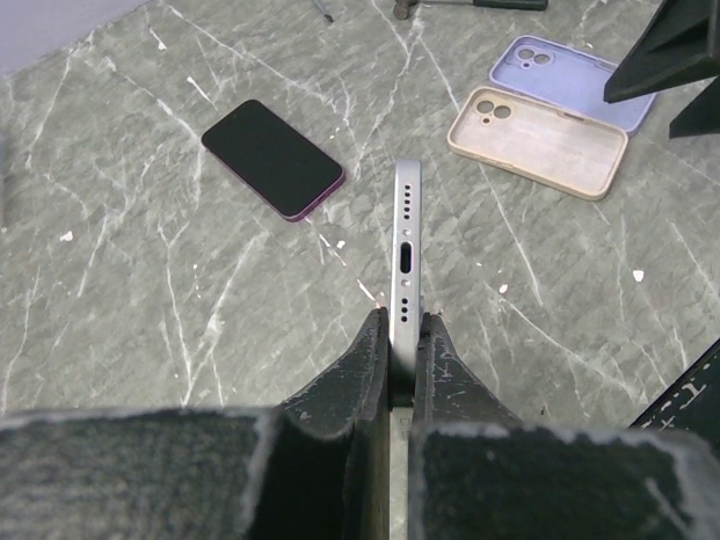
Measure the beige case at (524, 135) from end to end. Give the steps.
Real size: about 15.4 cm
Edge pixels: (460, 112), (616, 168)
Size in pixels = sqrt((616 - 460)^2 + (168 - 112)^2) = 166 px
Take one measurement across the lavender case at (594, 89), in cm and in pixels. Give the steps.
Real size: about 15.4 cm
Edge pixels: (503, 55), (648, 109)
Size in pixels = sqrt((648 - 503)^2 + (109 - 55)^2) = 155 px
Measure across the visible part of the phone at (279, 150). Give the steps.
Real size: about 7.0 cm
Edge pixels: (248, 186), (297, 131)
Size in pixels = sqrt((297 - 248)^2 + (186 - 131)^2) = 74 px
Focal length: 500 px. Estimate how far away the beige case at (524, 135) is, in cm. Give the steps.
Distance = focal length * real size / size in pixels = 500 * 15.4 / 166 = 46.4 cm
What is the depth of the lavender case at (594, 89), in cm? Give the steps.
Distance = focal length * real size / size in pixels = 500 * 15.4 / 155 = 49.7 cm
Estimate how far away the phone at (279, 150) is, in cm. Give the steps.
Distance = focal length * real size / size in pixels = 500 * 7.0 / 74 = 47.3 cm
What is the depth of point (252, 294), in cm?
41.2
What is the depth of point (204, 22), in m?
0.580
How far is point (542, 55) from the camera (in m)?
0.508
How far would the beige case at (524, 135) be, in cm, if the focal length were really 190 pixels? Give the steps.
Distance = focal length * real size / size in pixels = 190 * 15.4 / 166 = 17.6 cm
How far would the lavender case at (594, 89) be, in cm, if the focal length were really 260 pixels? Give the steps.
Distance = focal length * real size / size in pixels = 260 * 15.4 / 155 = 25.8 cm
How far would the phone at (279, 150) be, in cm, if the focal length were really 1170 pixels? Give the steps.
Distance = focal length * real size / size in pixels = 1170 * 7.0 / 74 = 110.7 cm
